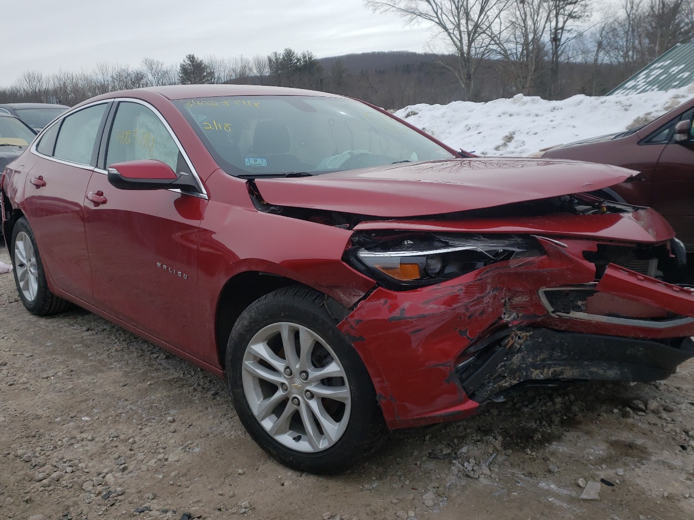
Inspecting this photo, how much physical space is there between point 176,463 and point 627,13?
42.3 meters

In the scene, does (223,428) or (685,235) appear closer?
(223,428)

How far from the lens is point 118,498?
2.26 meters

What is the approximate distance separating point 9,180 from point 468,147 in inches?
420

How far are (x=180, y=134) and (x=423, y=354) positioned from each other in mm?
1667

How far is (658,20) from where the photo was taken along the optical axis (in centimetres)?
3501

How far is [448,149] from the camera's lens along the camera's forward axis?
3.51 m

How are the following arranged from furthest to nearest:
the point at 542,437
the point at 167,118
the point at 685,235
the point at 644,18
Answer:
1. the point at 644,18
2. the point at 685,235
3. the point at 167,118
4. the point at 542,437

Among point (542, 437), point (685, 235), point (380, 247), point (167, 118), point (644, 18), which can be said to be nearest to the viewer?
point (380, 247)

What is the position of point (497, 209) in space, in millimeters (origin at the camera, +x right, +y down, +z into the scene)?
(559, -186, 2148)

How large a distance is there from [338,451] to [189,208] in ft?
4.08

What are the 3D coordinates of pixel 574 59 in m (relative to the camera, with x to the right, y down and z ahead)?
(15.08, -13.31, 37.94)

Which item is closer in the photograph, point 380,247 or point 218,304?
point 380,247

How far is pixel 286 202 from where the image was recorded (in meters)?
2.31

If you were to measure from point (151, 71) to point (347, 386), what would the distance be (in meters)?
41.0

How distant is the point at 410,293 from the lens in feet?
6.25

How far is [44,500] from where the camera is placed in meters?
2.27

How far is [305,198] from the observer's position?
2270 mm

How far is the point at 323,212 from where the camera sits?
226 centimetres

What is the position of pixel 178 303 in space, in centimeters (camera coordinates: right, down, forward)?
(-78, 20, 275)

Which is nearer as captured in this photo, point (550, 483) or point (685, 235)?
point (550, 483)

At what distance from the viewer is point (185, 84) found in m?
3.37

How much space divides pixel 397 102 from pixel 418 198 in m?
35.1
